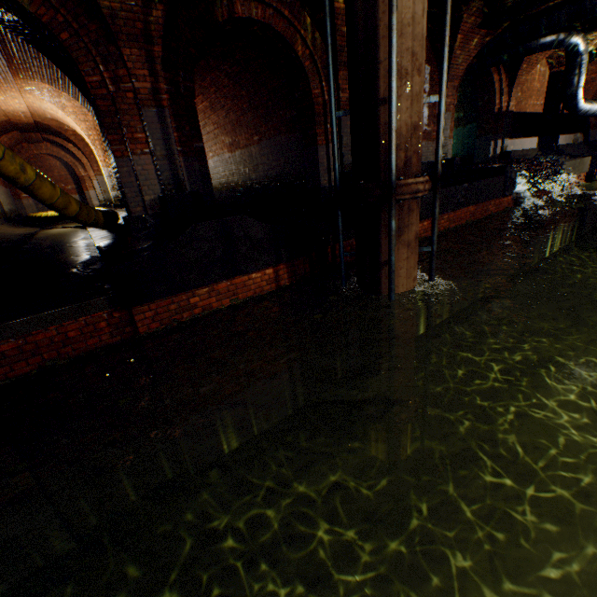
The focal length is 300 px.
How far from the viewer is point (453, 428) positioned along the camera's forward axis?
698 cm

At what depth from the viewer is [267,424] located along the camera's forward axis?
257 inches

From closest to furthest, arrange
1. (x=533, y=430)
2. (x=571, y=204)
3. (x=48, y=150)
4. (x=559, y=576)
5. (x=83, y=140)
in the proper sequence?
(x=559, y=576), (x=533, y=430), (x=571, y=204), (x=83, y=140), (x=48, y=150)

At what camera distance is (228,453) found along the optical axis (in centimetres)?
604

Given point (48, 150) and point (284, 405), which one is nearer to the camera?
point (284, 405)

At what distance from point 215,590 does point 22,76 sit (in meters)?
14.3

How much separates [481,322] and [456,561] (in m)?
7.57

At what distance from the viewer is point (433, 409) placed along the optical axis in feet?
24.5

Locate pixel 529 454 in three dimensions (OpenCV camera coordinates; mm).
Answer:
(4919, 3329, 6359)

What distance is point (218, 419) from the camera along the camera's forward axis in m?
5.76

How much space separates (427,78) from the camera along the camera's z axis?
32.8 feet

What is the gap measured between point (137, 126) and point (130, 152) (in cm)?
50

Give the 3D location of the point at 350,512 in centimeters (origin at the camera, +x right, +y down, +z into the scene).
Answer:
(96, 396, 552)

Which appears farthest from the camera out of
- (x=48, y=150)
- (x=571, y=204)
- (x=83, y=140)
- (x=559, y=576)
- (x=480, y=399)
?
(x=48, y=150)

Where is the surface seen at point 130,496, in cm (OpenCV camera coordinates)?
(-299, 352, 530)

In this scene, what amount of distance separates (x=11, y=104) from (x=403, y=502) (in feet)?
59.9

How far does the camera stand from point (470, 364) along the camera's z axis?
8.84m

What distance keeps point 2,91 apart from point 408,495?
55.4 feet

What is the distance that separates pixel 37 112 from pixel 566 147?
2840cm

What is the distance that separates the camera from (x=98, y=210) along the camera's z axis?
6461 mm

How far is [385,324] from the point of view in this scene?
5121mm

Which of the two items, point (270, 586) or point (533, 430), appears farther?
point (533, 430)

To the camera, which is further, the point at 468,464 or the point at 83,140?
the point at 83,140
